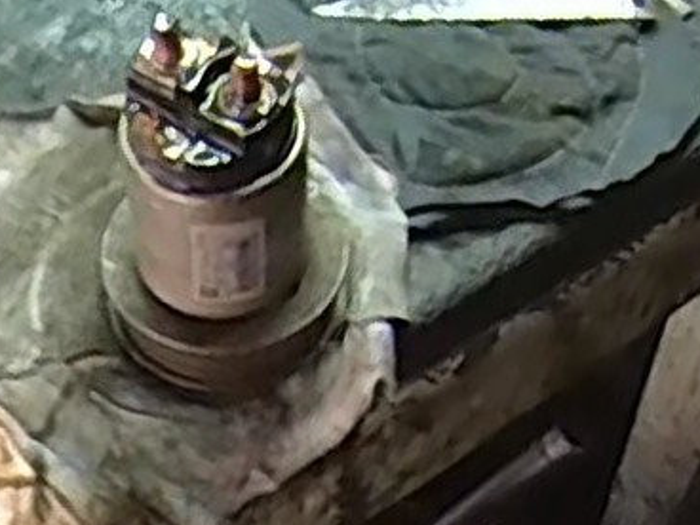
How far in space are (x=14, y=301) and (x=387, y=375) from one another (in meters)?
0.118

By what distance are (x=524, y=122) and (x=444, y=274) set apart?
0.206 ft

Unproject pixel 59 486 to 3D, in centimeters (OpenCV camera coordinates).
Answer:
(-8.2, 6.3, 39.8)

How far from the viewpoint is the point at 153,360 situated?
41.8 cm

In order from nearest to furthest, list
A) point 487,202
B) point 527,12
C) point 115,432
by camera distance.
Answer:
point 115,432 → point 487,202 → point 527,12

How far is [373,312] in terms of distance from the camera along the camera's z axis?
42.1cm

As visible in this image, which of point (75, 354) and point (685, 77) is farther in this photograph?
point (685, 77)

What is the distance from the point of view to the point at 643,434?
76.8 centimetres

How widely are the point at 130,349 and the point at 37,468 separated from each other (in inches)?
1.75

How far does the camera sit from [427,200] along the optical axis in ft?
1.483

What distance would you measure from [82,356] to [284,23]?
0.160 meters

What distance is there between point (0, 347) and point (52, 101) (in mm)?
104

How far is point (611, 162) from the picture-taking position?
1.515ft

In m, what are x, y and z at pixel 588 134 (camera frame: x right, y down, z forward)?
(0.081, -0.044, 0.466)

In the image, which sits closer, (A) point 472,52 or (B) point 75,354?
(B) point 75,354

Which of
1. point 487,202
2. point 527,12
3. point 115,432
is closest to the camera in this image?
point 115,432

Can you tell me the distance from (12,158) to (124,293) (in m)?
0.090

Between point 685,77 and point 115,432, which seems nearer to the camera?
point 115,432

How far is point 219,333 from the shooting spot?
15.75 inches

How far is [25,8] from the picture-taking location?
51.3 cm

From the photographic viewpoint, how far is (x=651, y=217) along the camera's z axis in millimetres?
493

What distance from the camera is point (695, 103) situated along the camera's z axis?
48.4 cm

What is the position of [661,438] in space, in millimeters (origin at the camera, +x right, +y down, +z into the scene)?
(170, 96, 754)
